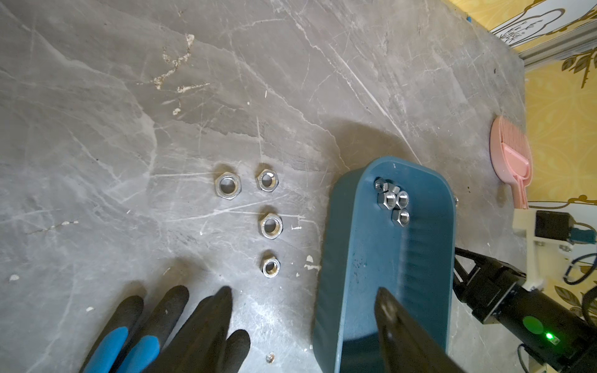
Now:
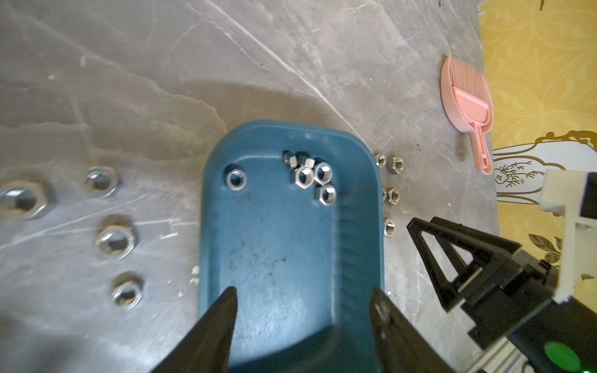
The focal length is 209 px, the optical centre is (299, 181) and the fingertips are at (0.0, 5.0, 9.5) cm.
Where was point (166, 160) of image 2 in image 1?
[302, 171]
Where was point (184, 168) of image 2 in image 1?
[311, 179]
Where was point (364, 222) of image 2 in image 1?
[436, 246]
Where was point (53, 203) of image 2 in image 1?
[239, 190]
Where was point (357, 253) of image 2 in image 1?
[425, 270]
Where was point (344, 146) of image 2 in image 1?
[430, 182]
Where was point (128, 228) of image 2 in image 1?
[278, 217]
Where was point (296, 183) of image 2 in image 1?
[384, 204]
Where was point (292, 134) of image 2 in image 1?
[395, 167]
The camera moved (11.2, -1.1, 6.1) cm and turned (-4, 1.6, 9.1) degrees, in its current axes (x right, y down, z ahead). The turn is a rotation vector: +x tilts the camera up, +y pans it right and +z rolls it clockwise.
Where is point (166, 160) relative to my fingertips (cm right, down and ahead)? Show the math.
Same point in image 1: (302, 171)
Lens distortion: small
Corrected for the turn = (302, 171) rotated by (4, -1.6, -9.1) degrees = (293, 156)
Disparity in x = 293 - 166 = 127 px
Pixels from centre = 293 - 299 = -6 px
Depth = (focal length * move right - pixels from centre * move ahead) / disparity = (209 * 11.2 - (-6) * 6.1) / 127 = (2340.8 - (-36.6)) / 127 = 2377.4 / 127 = 18.7 cm
Right of the camera = (x - centre x) * depth / focal length = (166 - 299) * 18.7 / 209 = -11.9 cm
Down from the camera = (y - centre y) * depth / focal length = (160 - 181) * 18.7 / 209 = -1.9 cm
Offset = (right, down, depth) - fingertips = (-11.9, -1.9, 18.7) - (0.0, 5.0, 9.5) = (-11.9, -6.9, 9.2) cm
Between the fingers? no
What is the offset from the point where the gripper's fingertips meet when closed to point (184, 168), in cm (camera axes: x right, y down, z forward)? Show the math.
Same point in image 1: (311, 179)
Lens distortion: small
Corrected for the turn = (311, 179) rotated by (4, -1.6, -9.1) degrees = (304, 163)
Disparity in x = 304 - 184 = 120 px
Pixels from centre = 304 - 299 = 5 px
Depth = (focal length * move right - pixels from centre * move ahead) / disparity = (209 * 11.2 - 5 * 6.1) / 120 = (2340.8 - 30.5) / 120 = 2310.3 / 120 = 19.3 cm
Right of the camera = (x - centre x) * depth / focal length = (184 - 299) * 19.3 / 209 = -10.6 cm
Down from the camera = (y - centre y) * depth / focal length = (168 - 181) * 19.3 / 209 = -1.2 cm
Offset = (right, down, depth) - fingertips = (-10.6, -1.2, 19.3) - (0.0, 5.0, 9.5) = (-10.6, -6.2, 9.8) cm
Between the fingers? no
